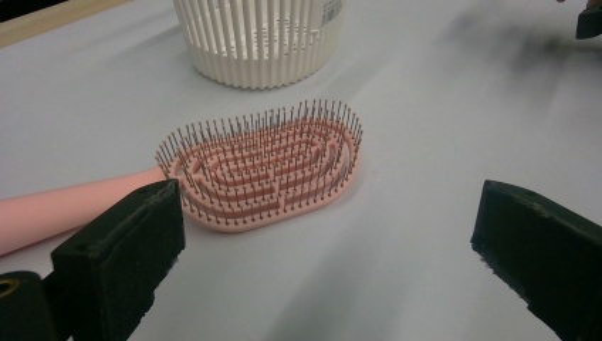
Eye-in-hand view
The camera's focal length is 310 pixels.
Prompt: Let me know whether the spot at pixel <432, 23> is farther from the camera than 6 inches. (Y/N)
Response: Y

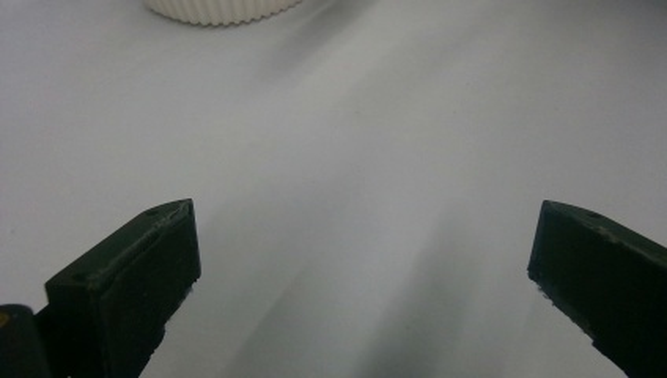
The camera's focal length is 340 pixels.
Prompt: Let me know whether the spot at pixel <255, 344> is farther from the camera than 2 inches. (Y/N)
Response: Y

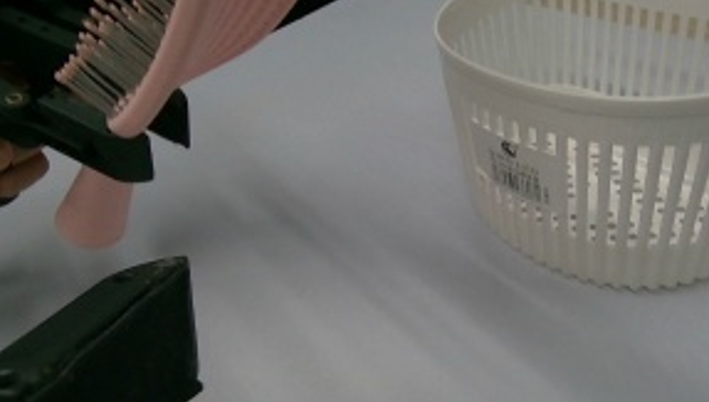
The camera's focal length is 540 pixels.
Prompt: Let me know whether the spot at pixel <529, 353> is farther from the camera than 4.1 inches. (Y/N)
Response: Y

